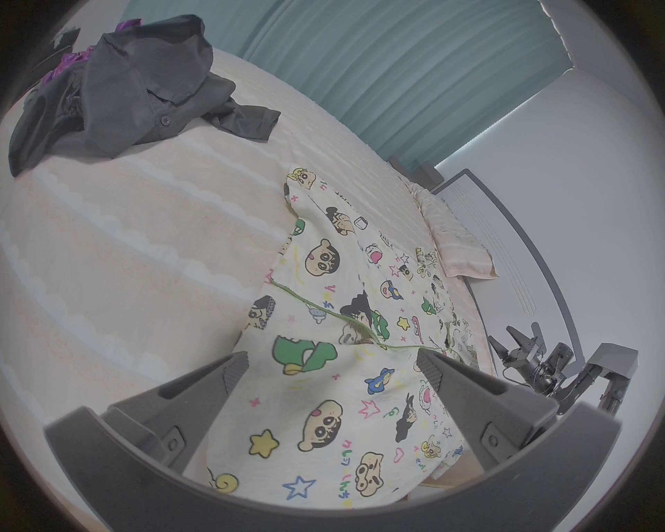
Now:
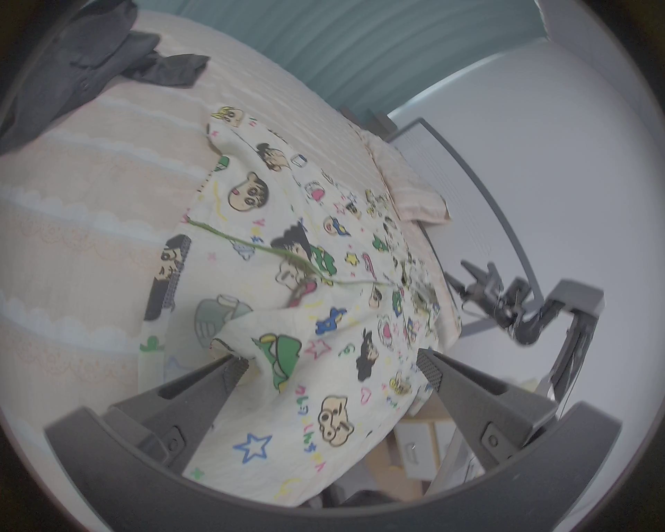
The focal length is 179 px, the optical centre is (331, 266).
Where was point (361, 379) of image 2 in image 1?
[397, 440]
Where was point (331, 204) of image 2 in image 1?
[387, 267]
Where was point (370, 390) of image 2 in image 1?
[403, 451]
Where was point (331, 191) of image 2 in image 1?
[388, 252]
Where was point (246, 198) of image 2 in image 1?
[319, 263]
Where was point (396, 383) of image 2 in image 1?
[427, 446]
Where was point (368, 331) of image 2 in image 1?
[411, 395]
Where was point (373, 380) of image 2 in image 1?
[408, 441]
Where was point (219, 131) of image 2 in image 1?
[297, 196]
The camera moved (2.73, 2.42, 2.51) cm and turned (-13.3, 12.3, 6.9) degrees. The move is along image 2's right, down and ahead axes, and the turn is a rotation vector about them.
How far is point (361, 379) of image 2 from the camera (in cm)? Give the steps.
Same point in image 1: (397, 440)
Lens distortion: too large to triangulate
Estimated depth ≈ 18.1 cm
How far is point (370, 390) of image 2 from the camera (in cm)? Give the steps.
Same point in image 1: (403, 451)
Lens distortion: too large to triangulate
Estimated depth ≈ 18.4 cm
